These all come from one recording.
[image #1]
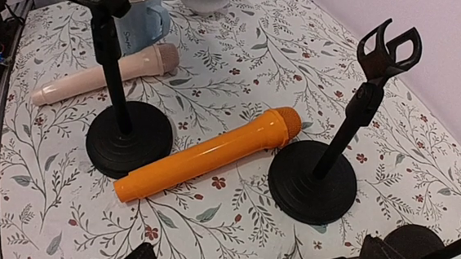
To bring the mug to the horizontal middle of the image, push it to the right.
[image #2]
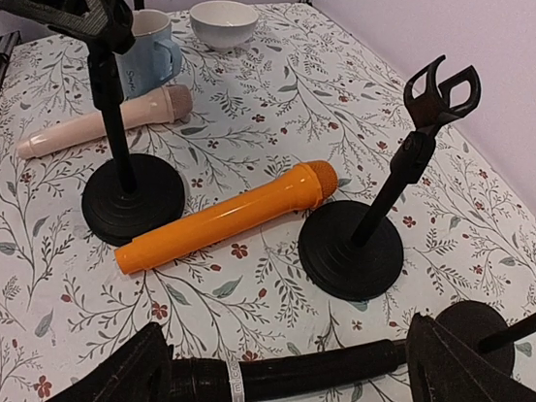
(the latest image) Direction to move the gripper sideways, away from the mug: right.
